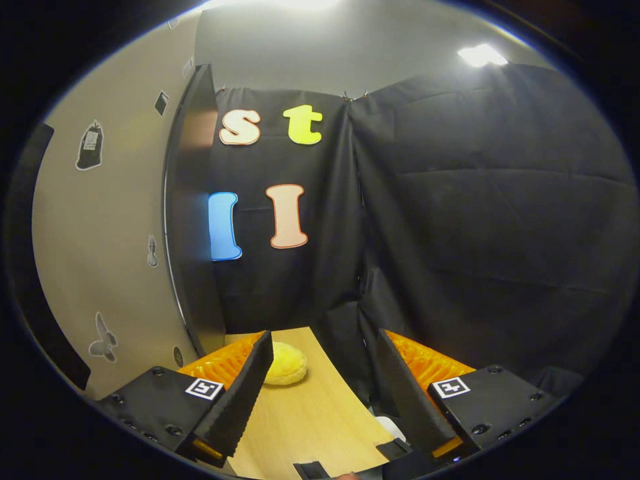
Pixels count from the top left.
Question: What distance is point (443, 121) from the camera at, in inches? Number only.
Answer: 20.7

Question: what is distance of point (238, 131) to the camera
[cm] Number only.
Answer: 72.5

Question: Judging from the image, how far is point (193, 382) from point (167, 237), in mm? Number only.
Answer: 294

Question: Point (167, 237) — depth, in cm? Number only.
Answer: 27.3

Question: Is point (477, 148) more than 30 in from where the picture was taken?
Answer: No.

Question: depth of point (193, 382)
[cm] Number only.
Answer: 5.9

